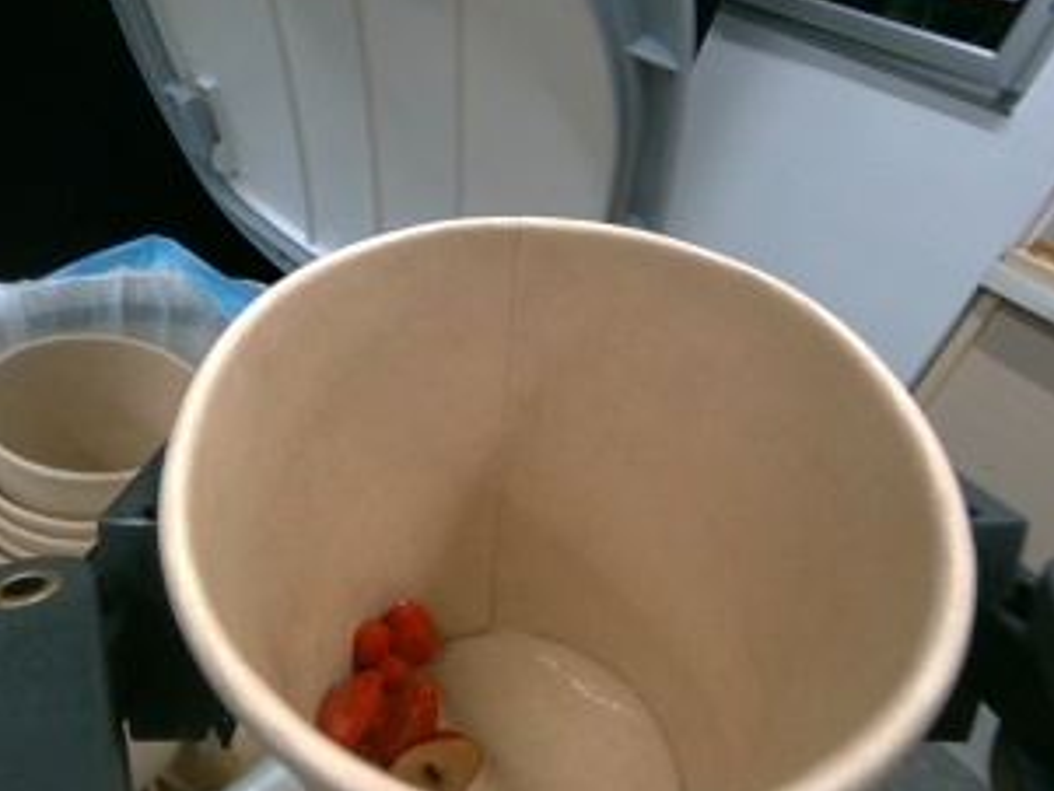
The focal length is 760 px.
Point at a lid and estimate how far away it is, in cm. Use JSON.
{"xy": [390, 96], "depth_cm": 20.8}
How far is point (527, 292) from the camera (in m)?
0.109
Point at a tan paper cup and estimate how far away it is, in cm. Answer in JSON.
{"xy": [534, 425], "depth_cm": 12.7}
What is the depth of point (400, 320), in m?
0.103
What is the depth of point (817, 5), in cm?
130.2
